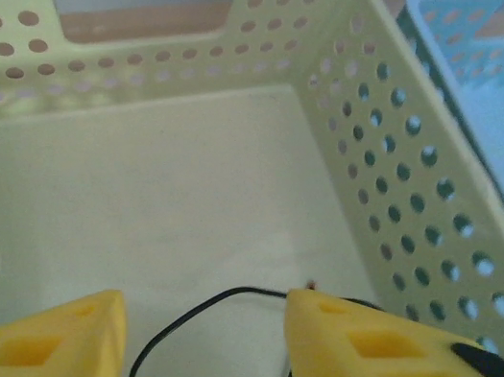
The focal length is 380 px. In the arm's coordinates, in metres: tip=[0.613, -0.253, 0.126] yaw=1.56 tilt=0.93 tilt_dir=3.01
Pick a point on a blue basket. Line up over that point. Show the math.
Blue basket: at (446, 15)
Spot straight below the gripper: (174, 332)
Offset right in the image ≈ 0.126 m
Offset up in the image ≈ 0.139 m
Image right, in the arm's axes = (cos(yaw), sin(yaw)) = (cos(1.56), sin(1.56)) = (0.011, 1.000)
Image up, in the arm's axes = (-sin(yaw), cos(yaw)) = (-1.000, 0.011)
Move = offset right * image right + offset up * image up = 0.126 * (0.011, 1.000) + 0.139 * (-1.000, 0.011) = (-0.138, 0.128) m
Target = tip + move = (0.613, -0.253) + (-0.138, 0.128) = (0.475, -0.125) m
Distance to move = sqrt((-0.138)^2 + 0.128^2) = 0.188 m
Lined up before moving (within 0.02 m)? 0.188 >= 0.02, so no
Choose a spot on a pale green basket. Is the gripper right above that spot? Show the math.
Pale green basket: at (16, 211)
Spot straight below the gripper: (174, 332)
Offset right in the image ≈ -0.081 m
Offset up in the image ≈ 0.054 m
Image right, in the arm's axes = (cos(yaw), sin(yaw)) = (cos(1.56), sin(1.56)) = (0.011, 1.000)
Image up, in the arm's axes = (-sin(yaw), cos(yaw)) = (-1.000, 0.011)
Move = offset right * image right + offset up * image up = -0.081 * (0.011, 1.000) + 0.054 * (-1.000, 0.011) = (-0.055, -0.080) m
Target = tip + move = (0.613, -0.253) + (-0.055, -0.080) = (0.558, -0.333) m
Distance to move = sqrt((-0.055)^2 + (-0.080)^2) = 0.097 m
Lined up (within 0.02 m)? 0.097 >= 0.02, so no
